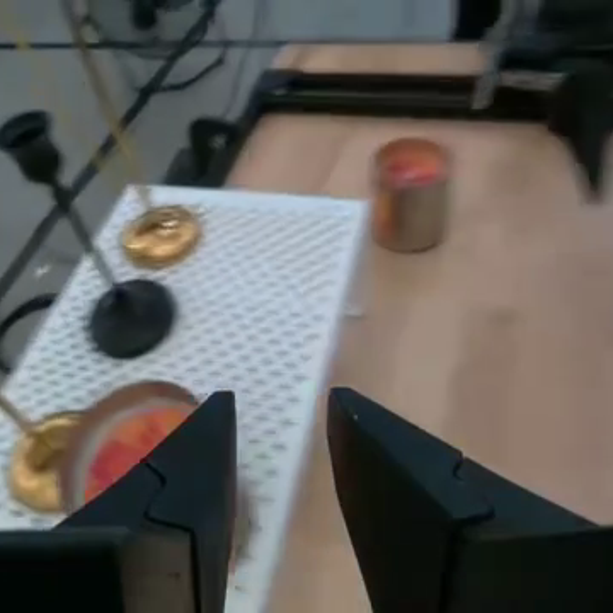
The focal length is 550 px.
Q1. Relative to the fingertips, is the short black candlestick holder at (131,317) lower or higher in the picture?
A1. Higher.

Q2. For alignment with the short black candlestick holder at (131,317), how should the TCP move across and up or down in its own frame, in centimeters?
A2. 7.7 cm left, then 8.1 cm down.

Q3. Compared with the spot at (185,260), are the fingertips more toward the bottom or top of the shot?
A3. Bottom.

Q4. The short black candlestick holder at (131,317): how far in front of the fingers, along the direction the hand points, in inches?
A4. ~10.6 in.

